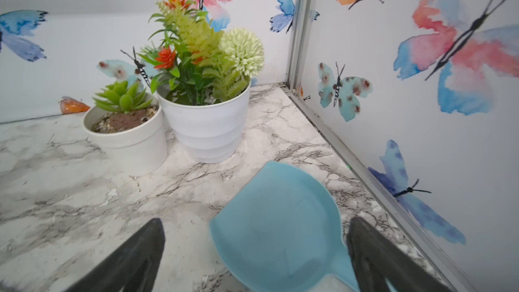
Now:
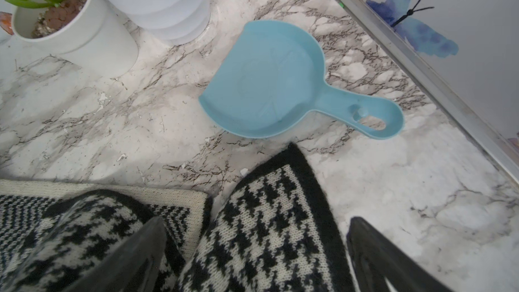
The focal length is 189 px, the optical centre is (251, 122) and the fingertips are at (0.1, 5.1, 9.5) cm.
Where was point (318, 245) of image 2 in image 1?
out of view
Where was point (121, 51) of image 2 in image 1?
[153, 156]
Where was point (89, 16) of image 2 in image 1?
[147, 127]
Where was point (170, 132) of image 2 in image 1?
[166, 255]
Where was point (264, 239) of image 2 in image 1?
out of view
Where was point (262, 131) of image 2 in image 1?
[270, 285]
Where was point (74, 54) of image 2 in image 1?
[115, 150]
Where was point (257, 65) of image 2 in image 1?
[273, 202]
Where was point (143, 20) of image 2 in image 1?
[186, 140]
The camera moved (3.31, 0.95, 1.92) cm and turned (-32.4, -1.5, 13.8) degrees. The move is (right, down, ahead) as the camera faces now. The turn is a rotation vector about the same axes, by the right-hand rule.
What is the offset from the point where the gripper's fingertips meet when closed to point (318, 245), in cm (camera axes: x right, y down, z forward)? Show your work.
Match in image 1: out of view, so can't triangulate
Depth by eye ≈ 17.9 cm
Right of the camera ≈ 6.4 cm
Down from the camera ≈ 10.9 cm
Offset = (right, down, depth) - fingertips = (6.4, 10.9, 17.9) - (0.1, 5.1, 9.5) = (6.3, 5.8, 8.4) cm
Is that point where the fingertips would close? no
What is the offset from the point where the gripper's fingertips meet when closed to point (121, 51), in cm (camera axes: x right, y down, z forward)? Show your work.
Match in image 1: (153, 156)
Lens distortion: small
With the camera's turn undone = (153, 156) rotated by (32.4, 1.5, -13.8) degrees = (155, 70)
Shift in x = 155 - 121 = 34 px
Pixels from centre = 155 - 251 = -96 px
Depth = (focal length * move right - pixels from centre * move ahead) / shift = (189 * 3.31 - (-96) * 1.92) / 34 = (625.59 - (-184.32)) / 34 = 809.91 / 34 = 23.8 cm
Right of the camera ≈ -16.4 cm
Down from the camera ≈ -8.3 cm
Offset = (right, down, depth) - fingertips = (-16.4, -8.3, 23.8) - (0.1, 5.1, 9.5) = (-16.5, -13.4, 14.3) cm
Is that point where the fingertips would close? no
